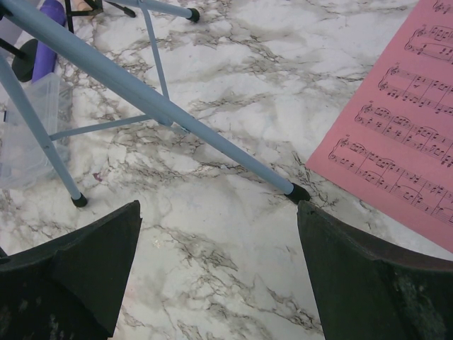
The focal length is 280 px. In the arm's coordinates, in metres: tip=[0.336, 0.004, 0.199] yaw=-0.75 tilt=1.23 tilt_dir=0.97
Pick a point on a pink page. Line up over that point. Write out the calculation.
Pink page: at (386, 150)
Where the gripper would land: (288, 239)
Gap right in the picture ≈ 0.113 m
Gap up in the picture ≈ 0.087 m
Picture right, in the arm's axes = (cos(yaw), sin(yaw)) = (cos(-0.75), sin(-0.75)) = (0.732, -0.682)
Picture up, in the arm's axes = (-sin(yaw), cos(yaw)) = (0.682, 0.732)
Move = gap right × picture right + gap up × picture up = 0.113 × (0.732, -0.682) + 0.087 × (0.682, 0.732) = (0.142, -0.013) m
Target = tip + move = (0.336, 0.004) + (0.142, -0.013) = (0.478, -0.009) m
Distance to move = √(0.142² + (-0.013)²) = 0.143 m
Lined up before moving (within 0.02 m)? 0.143 ≥ 0.02, so no
